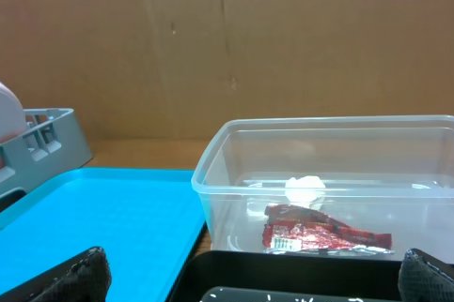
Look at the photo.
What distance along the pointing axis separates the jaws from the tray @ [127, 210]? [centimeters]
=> 29.2 centimeters
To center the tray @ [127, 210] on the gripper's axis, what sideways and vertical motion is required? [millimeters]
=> 184 millimeters left, then 188 millimeters down
